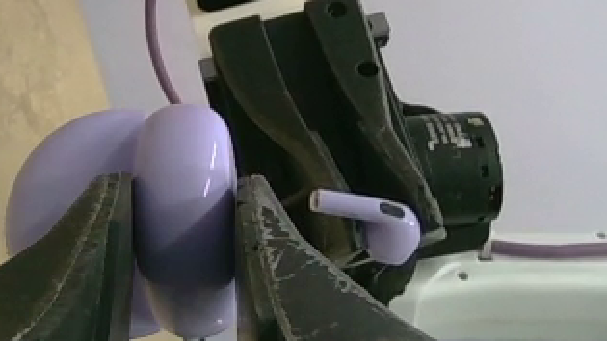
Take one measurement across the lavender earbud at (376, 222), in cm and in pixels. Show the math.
True size: about 2.6 cm
Endpoints: (340, 193), (413, 252)
Size in the image = sqrt((413 - 340)^2 + (252 - 193)^2) = 94 px
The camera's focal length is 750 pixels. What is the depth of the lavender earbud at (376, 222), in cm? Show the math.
Distance = focal length * true size / size in the image = 750 * 2.6 / 94 = 20.7 cm
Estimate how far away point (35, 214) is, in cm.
15.4
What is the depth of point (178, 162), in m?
0.142
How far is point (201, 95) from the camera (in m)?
0.778
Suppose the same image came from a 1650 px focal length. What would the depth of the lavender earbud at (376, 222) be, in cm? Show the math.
Distance = focal length * true size / size in the image = 1650 * 2.6 / 94 = 45.6 cm
